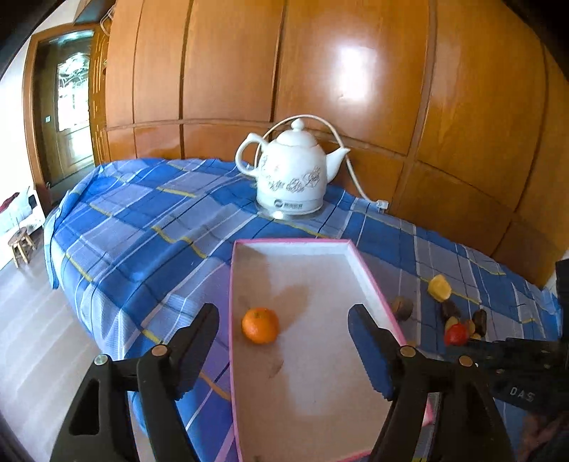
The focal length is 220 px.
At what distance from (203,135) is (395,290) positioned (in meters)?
0.73

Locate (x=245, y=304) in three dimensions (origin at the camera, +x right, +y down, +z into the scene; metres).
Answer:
(-0.047, 0.071, 0.264)

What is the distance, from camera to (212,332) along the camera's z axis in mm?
99

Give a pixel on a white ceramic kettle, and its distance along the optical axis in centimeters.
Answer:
[292,173], 38.8 centimeters

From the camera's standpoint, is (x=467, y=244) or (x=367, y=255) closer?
(x=367, y=255)

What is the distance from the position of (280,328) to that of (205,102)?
712 mm

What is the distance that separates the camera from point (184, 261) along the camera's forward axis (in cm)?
30.8

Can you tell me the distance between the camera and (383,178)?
1.657ft

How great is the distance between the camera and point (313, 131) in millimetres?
518

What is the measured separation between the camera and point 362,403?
0.17 meters

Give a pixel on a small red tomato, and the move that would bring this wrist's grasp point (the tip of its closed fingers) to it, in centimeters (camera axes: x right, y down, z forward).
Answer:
(456, 334), offset (15.6, 4.3, 0.8)

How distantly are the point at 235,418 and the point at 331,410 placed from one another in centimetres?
9.6

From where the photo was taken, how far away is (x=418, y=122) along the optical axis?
38.6 cm

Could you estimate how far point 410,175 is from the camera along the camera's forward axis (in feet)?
1.54

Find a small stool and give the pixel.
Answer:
(18, 242)

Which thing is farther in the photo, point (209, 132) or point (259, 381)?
point (209, 132)

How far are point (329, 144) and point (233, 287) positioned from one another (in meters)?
0.45

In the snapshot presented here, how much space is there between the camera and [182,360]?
0.07 m

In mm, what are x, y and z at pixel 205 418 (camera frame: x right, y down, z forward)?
(-69, 153, 142)
